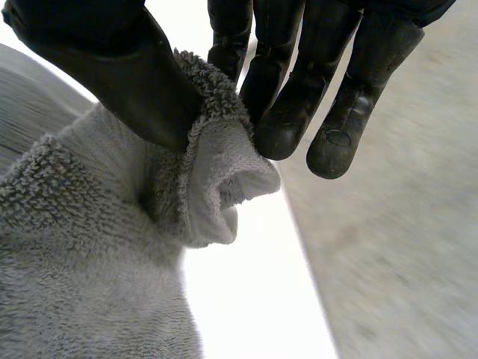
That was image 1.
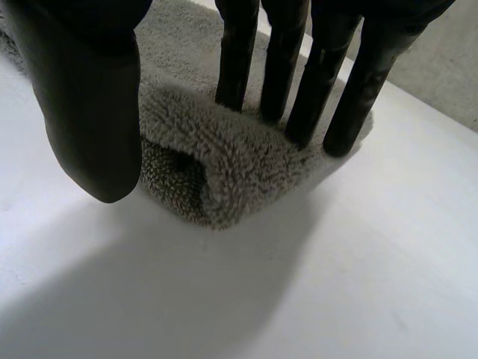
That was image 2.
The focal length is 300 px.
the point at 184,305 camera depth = 10.9 centimeters
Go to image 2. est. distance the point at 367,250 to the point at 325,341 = 6.5 centimeters
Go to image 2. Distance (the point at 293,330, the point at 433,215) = 16.8 centimeters
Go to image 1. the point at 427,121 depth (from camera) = 58.8 centimeters
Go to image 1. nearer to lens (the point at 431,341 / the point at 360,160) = the point at 431,341
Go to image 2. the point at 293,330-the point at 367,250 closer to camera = the point at 293,330
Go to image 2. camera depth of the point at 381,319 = 13.7 centimeters
